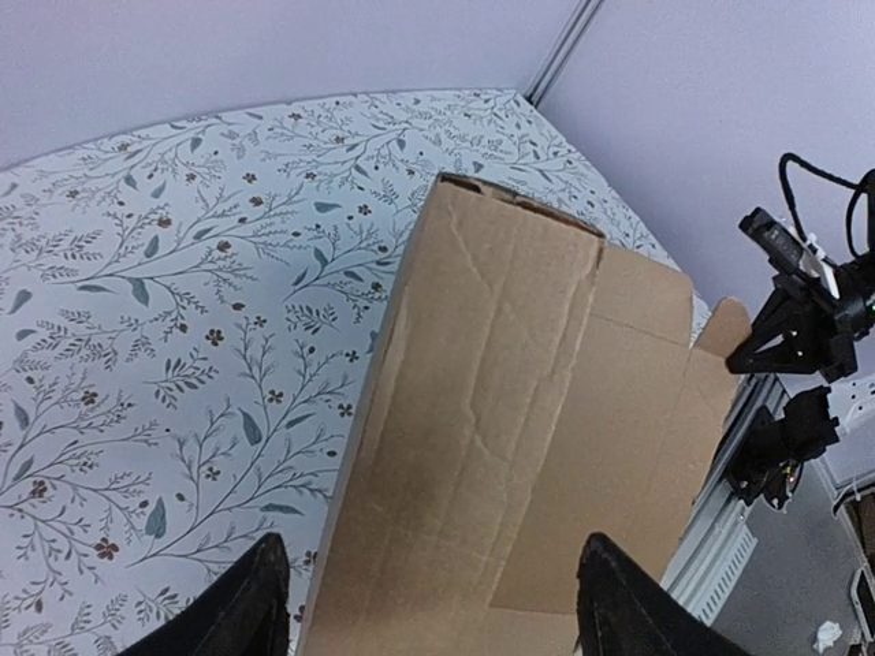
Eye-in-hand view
To grasp the cardboard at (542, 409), the jaws have to slide right.
For the fingertips to be even with the cardboard, the arm must advance 4 centimetres.
From the hand camera's perspective, the cardboard is offset from the gripper centerline by 1 centimetre up.
